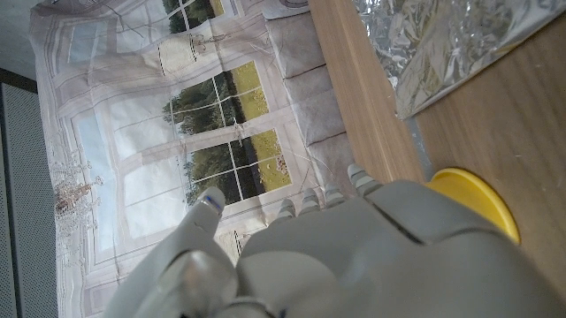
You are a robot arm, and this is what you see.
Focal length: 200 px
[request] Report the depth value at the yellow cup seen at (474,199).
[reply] Around 6.2 inches.
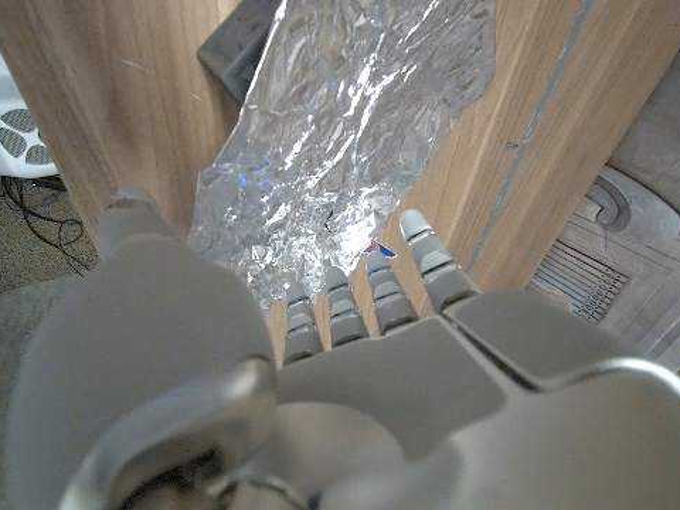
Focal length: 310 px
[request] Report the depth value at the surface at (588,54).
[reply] Around 15.2 inches.
